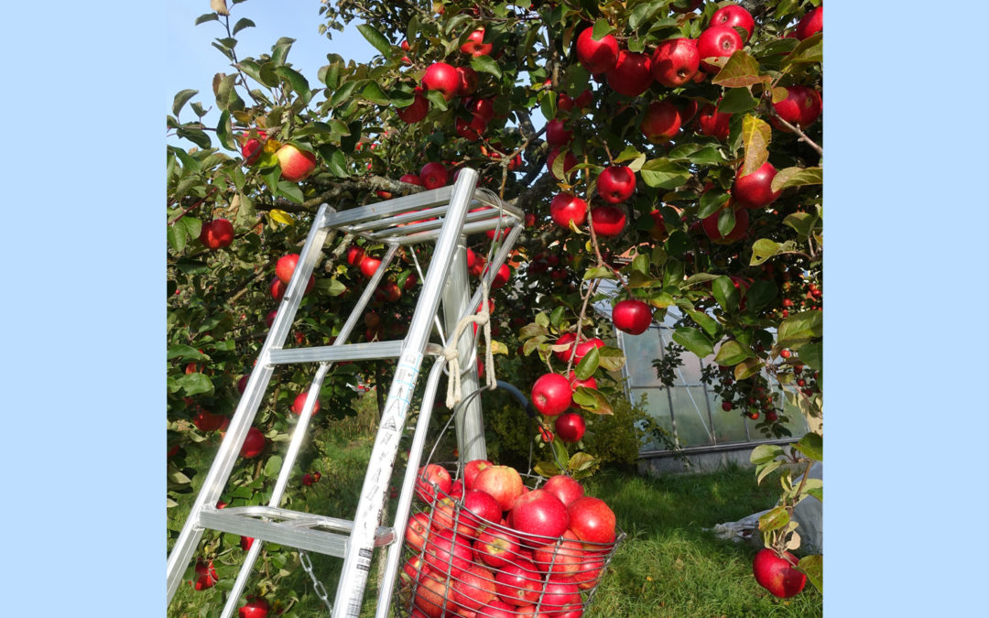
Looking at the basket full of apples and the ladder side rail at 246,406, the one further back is the ladder side rail.
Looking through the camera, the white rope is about 47.3in away.
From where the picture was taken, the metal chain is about 45.7in away.
